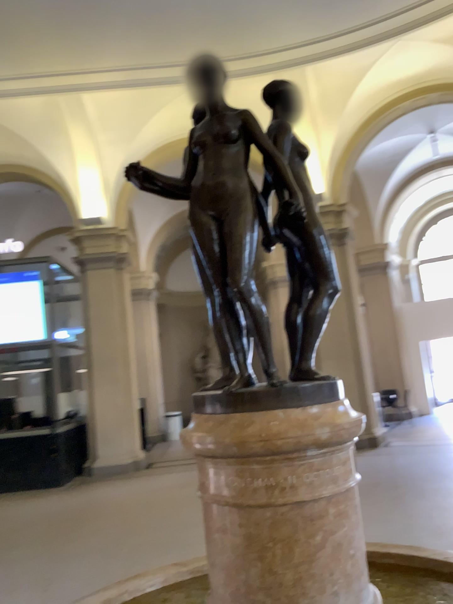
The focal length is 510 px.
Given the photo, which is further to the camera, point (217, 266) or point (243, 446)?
point (217, 266)

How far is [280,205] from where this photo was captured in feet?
5.03

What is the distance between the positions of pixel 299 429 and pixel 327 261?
1.71 ft

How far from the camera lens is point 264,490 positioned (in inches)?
50.3

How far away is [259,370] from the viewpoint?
4.53ft

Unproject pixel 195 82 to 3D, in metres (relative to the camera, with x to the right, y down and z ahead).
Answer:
(-0.09, -0.64, 1.48)

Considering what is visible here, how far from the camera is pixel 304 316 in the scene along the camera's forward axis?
1521 millimetres

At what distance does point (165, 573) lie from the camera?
7.32 ft

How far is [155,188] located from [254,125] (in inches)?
13.7

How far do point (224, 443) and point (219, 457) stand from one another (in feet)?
0.20

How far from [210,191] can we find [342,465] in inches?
32.6

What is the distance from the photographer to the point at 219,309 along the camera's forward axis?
151cm

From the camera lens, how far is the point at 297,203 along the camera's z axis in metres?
1.51

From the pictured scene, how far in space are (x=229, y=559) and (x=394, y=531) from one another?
53.7 inches

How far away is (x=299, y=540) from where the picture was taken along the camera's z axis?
4.11 ft

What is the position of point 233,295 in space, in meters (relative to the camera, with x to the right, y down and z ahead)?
(0.02, -0.01, 1.38)

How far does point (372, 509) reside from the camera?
2.78m

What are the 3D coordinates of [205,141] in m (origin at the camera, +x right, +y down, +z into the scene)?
(-0.06, -0.46, 1.46)

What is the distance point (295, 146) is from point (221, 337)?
2.05 ft
